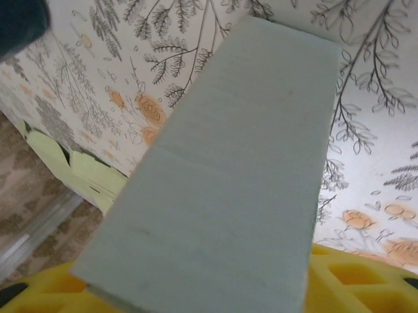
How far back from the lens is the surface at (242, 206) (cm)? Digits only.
6.0
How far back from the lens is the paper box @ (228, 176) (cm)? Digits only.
6.4
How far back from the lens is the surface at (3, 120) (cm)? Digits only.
50.7
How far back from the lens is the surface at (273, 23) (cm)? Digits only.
9.8
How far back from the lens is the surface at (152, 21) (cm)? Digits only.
13.3
